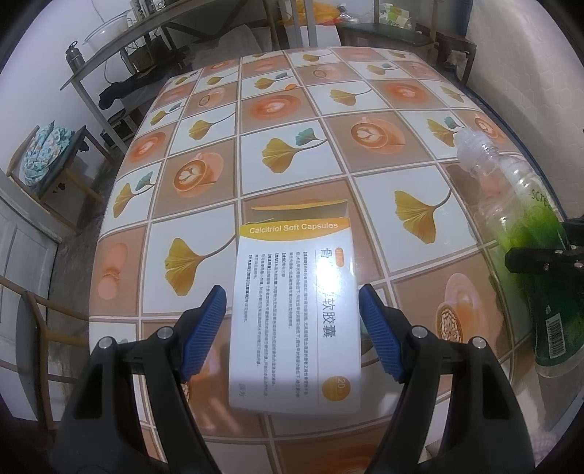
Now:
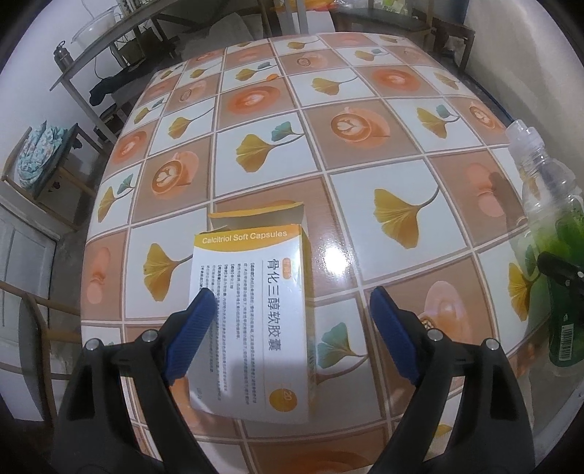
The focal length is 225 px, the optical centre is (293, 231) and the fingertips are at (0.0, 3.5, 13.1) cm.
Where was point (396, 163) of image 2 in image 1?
[412, 168]
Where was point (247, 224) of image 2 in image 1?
[294, 216]
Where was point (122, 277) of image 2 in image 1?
[140, 272]
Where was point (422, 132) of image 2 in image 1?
[433, 141]
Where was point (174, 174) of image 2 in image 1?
[197, 173]
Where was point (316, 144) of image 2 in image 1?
[339, 149]
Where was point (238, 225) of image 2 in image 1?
[285, 217]
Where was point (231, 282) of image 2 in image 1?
[282, 270]
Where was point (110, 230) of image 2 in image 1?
[128, 226]
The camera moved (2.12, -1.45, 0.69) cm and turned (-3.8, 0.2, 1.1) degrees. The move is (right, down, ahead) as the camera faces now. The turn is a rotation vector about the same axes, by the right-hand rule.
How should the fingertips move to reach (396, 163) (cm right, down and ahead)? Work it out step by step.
Match in image 1: (412, 168)
Lens distortion: too large to triangulate
Depth: about 17.5 cm
Right of the camera: about 9.0 cm
Down from the camera: about -5.9 cm
Offset = (right, down, depth) - fingertips = (9.0, -5.9, 17.5) - (0.0, 3.5, 13.1) = (9.0, -9.4, 4.4) cm
Would closing now pinch that exact spot? no
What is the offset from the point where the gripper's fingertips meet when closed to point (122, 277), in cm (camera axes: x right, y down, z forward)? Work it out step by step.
Match in image 1: (140, 272)
Lens distortion: too large to triangulate
Depth: about 16.2 cm
Right of the camera: about -16.0 cm
Down from the camera: about 4.3 cm
Offset = (right, down, depth) - fingertips = (-16.0, 4.3, 16.2) - (0.0, 3.5, 13.1) = (-16.0, 0.8, 3.1) cm
Would closing now pinch that exact spot? no
